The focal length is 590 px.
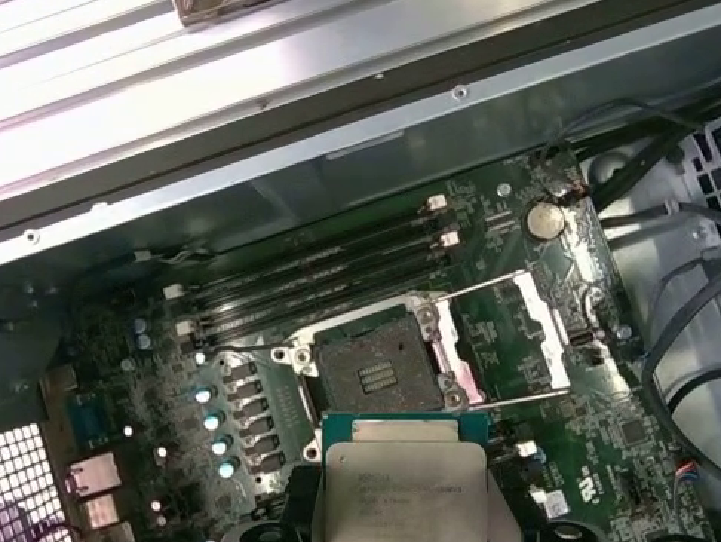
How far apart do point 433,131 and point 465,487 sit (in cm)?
13.3

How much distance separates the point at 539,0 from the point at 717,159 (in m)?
0.14

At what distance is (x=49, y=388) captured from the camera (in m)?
0.30

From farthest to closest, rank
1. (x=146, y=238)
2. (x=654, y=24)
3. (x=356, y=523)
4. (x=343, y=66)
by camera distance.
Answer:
1. (x=343, y=66)
2. (x=146, y=238)
3. (x=654, y=24)
4. (x=356, y=523)

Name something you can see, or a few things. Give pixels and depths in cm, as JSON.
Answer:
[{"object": "cpu", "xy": [404, 516], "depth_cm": 15.3}]

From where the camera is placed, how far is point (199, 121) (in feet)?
1.16

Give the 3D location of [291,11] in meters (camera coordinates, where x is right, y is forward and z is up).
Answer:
(-0.042, 0.360, 0.160)

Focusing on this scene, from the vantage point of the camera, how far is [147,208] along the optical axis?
181 mm

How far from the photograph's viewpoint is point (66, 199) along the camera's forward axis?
180mm

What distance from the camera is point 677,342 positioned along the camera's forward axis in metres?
0.33

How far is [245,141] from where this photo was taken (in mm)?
180

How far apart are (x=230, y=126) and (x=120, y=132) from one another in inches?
8.23

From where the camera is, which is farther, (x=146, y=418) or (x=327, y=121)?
(x=146, y=418)

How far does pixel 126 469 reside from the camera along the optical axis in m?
0.31

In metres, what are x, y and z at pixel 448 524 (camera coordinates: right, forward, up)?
(0.023, 0.152, -0.066)

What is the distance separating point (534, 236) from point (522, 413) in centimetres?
9.6

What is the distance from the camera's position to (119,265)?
279 mm

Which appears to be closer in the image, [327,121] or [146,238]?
[327,121]
